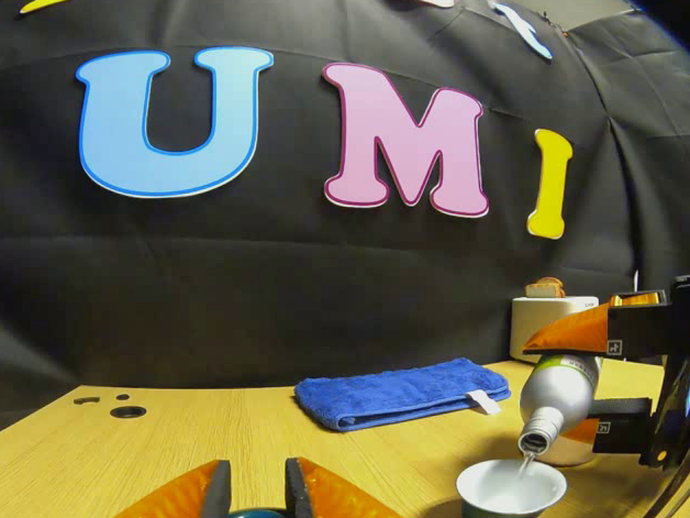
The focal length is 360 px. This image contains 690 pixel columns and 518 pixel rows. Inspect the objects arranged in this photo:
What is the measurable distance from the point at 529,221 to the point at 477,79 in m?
0.389

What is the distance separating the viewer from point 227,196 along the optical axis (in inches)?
20.30

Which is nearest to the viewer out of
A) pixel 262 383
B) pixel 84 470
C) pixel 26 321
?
pixel 84 470

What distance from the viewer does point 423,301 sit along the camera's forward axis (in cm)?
68.7

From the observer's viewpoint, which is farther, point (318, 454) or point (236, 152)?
point (236, 152)

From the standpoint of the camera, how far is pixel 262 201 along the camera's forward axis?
53.9 cm

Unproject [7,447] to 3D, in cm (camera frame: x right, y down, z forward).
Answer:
(-36.0, 23.1, 19.3)

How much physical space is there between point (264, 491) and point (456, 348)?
596 millimetres

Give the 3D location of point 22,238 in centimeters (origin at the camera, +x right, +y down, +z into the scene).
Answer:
(-49.2, -5.9, 37.8)

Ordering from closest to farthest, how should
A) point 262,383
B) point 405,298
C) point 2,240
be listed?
point 2,240
point 262,383
point 405,298

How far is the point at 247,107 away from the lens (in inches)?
19.96

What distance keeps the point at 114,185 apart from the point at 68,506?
0.480m

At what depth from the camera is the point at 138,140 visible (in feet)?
1.447

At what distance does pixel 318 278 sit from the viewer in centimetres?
59.5

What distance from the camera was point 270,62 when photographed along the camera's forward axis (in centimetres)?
51.6

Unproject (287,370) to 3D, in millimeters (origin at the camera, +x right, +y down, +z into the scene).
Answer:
(-99, 228, 599)

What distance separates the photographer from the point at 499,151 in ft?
2.344

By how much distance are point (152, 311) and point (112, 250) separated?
0.432ft

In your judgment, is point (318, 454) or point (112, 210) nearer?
point (318, 454)

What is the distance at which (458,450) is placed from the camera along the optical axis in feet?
1.098

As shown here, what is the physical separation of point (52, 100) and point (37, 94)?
39 millimetres

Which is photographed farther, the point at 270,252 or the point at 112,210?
the point at 270,252

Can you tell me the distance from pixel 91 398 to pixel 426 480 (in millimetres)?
524
